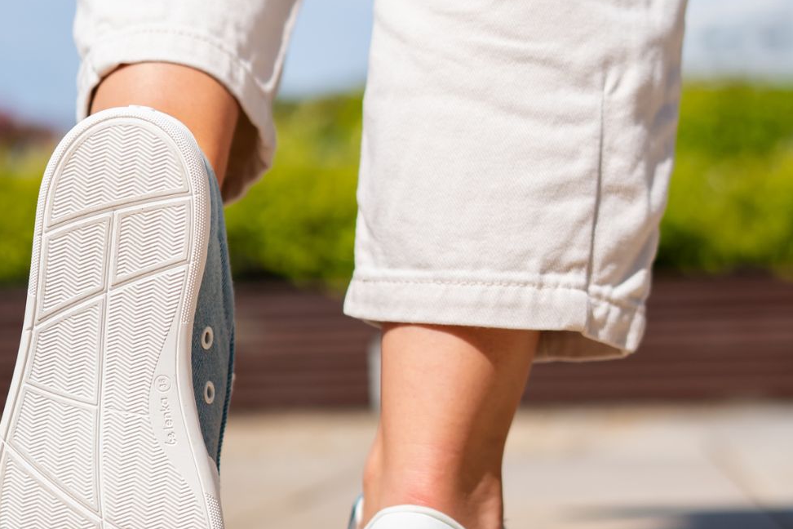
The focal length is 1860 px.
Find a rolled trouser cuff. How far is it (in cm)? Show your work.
Location: (507, 310)
Endpoints: (348, 293), (644, 330)
Size in pixels = sqrt((644 - 348)**2 + (330 - 293)**2) = 298 px
Real size ~ 14.1 cm
Distance = focal length * real size / size in pixels = 1860 * 14.1 / 298 = 88.0 cm
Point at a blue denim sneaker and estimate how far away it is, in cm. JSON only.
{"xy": [118, 424], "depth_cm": 84.6}
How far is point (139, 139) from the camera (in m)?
0.85
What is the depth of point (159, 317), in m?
0.85
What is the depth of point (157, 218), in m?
0.85
